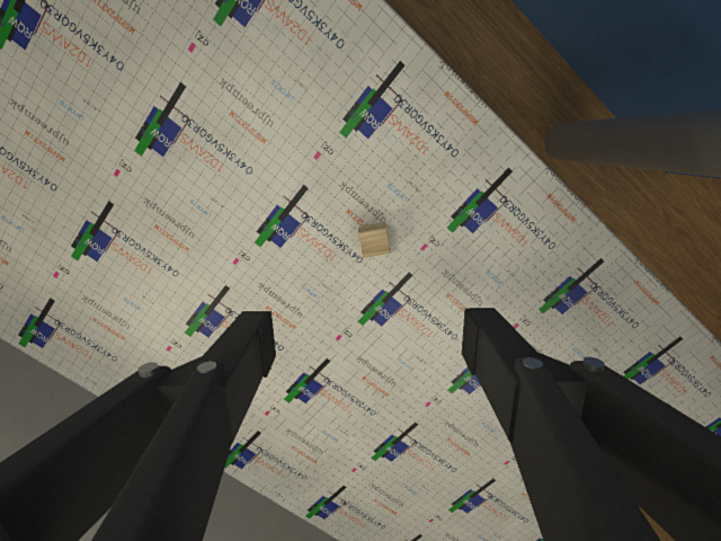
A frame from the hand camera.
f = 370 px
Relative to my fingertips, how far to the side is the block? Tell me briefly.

Close to 0.9 centimeters to the right.

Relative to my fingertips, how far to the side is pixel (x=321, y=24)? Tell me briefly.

Close to 4.2 centimeters to the left.

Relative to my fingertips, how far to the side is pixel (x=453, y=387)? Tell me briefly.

Close to 11.4 centimeters to the right.

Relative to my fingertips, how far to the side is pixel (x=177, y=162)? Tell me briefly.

Close to 19.9 centimeters to the left.

